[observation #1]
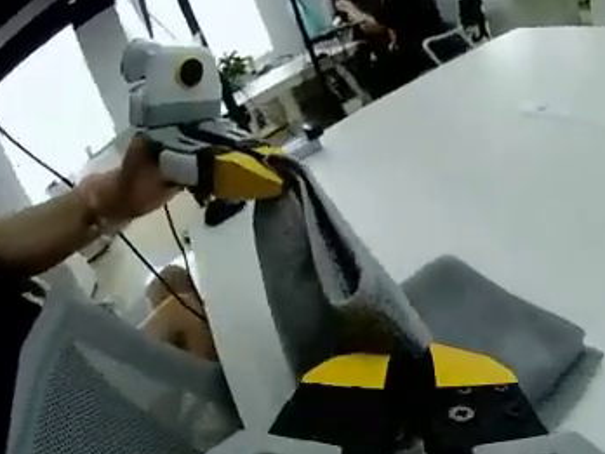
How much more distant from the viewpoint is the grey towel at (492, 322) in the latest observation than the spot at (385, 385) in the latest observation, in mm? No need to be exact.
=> The grey towel at (492, 322) in the latest observation sits 175 millimetres further back.
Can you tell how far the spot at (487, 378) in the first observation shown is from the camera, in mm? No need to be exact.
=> The camera is 79 millimetres from the spot at (487, 378) in the first observation shown.
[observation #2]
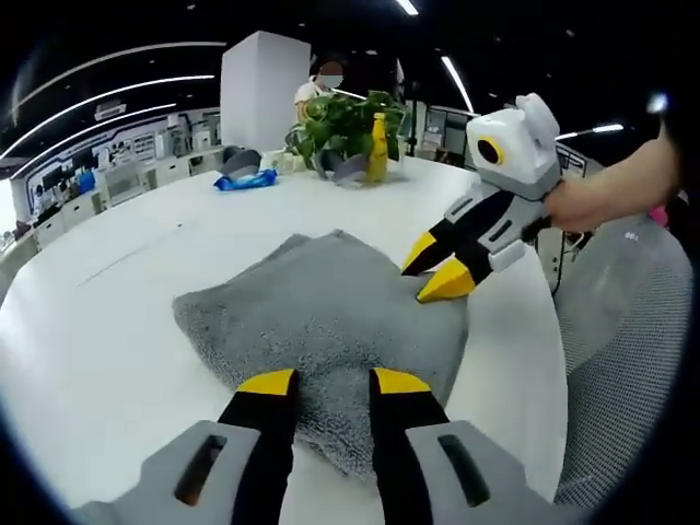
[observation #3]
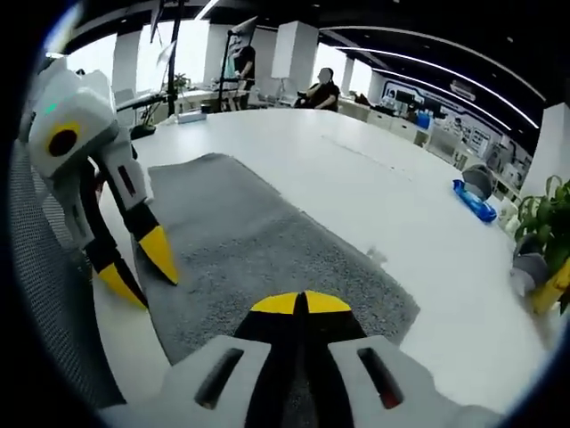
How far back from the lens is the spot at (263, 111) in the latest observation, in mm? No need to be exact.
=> Estimated at 758 millimetres.
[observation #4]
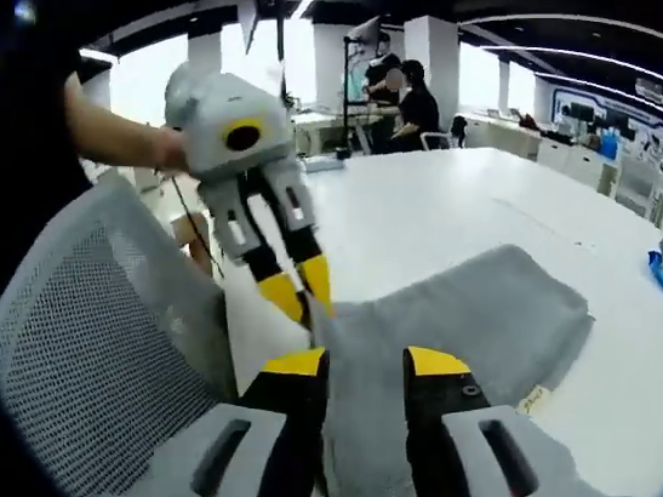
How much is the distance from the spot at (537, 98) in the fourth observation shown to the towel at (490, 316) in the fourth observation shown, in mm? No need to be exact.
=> I get 7610 millimetres.
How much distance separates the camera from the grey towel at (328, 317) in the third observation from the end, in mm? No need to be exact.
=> 164 millimetres from the camera.
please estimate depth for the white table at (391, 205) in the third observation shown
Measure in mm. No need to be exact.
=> Approximately 278 millimetres.
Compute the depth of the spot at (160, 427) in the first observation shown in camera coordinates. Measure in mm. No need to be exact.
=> Approximately 277 millimetres.
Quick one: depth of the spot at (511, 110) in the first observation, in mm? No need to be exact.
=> The spot at (511, 110) in the first observation sits about 526 millimetres away.
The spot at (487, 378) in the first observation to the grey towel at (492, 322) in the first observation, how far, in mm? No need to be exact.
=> Estimated: 214 millimetres.
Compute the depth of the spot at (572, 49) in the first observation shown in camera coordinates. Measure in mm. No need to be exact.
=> Somewhere near 616 millimetres.
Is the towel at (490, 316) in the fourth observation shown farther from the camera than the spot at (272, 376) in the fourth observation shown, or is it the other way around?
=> The towel at (490, 316) in the fourth observation shown is deeper.
